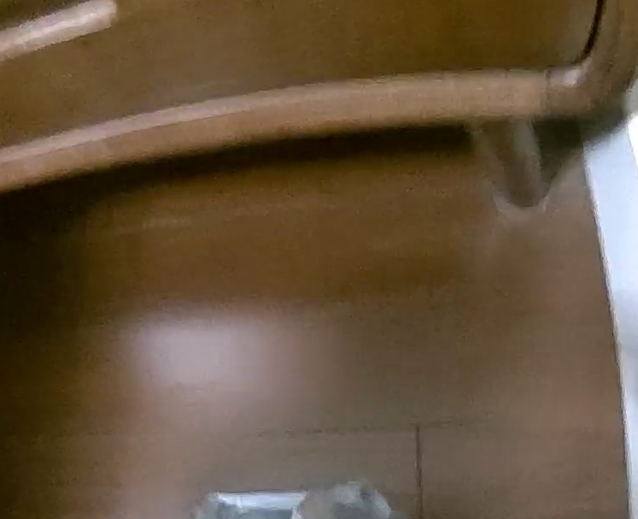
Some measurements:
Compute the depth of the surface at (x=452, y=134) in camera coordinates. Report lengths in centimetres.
About 42.1 centimetres.
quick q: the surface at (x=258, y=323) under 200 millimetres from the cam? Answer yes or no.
No.
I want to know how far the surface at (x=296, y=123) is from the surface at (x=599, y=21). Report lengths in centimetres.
About 16.7 centimetres.
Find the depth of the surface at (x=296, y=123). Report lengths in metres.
About 0.335 metres.
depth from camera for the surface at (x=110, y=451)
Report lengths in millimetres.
About 381 millimetres.
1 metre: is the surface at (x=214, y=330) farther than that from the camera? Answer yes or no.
No.
